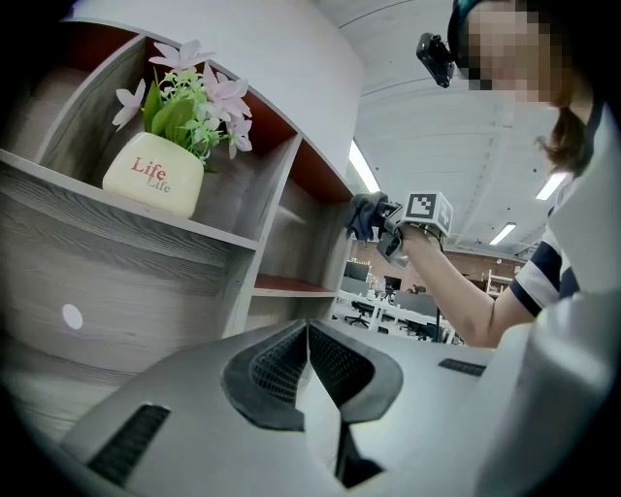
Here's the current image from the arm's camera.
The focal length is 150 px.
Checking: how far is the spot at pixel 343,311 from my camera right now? 3.281 metres
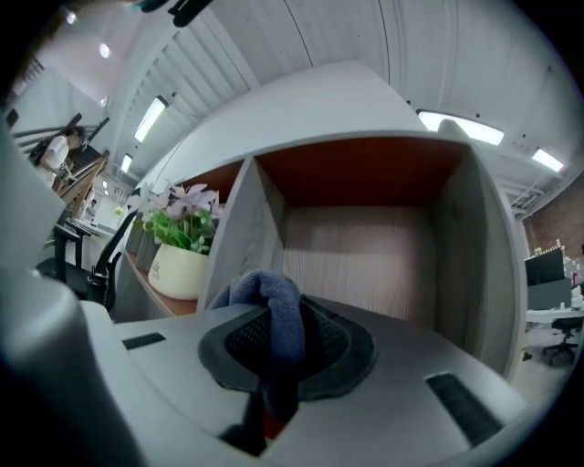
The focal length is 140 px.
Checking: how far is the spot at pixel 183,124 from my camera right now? 1.471 metres
